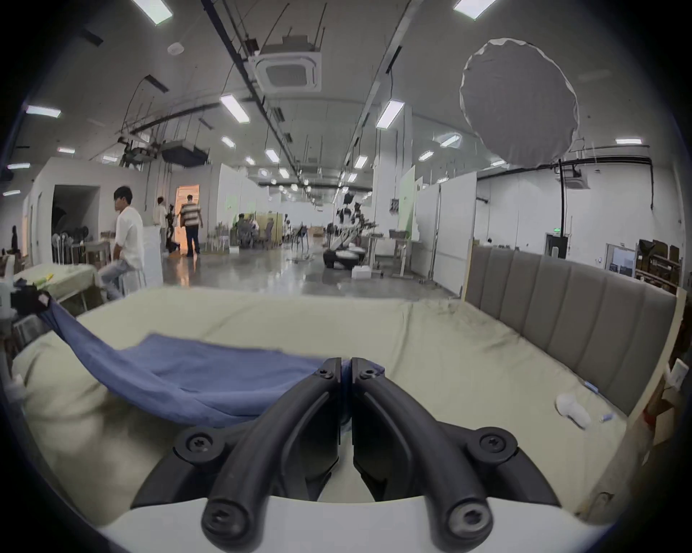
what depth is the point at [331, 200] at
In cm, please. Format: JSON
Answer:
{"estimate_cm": 798.2}
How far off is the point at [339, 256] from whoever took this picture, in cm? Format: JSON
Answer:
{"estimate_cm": 403.2}
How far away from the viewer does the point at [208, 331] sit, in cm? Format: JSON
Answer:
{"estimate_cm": 57.0}
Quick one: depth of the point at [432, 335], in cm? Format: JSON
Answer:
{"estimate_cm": 69.2}
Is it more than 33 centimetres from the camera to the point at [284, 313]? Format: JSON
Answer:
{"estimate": true}
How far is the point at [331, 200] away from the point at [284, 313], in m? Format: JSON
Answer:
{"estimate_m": 7.903}
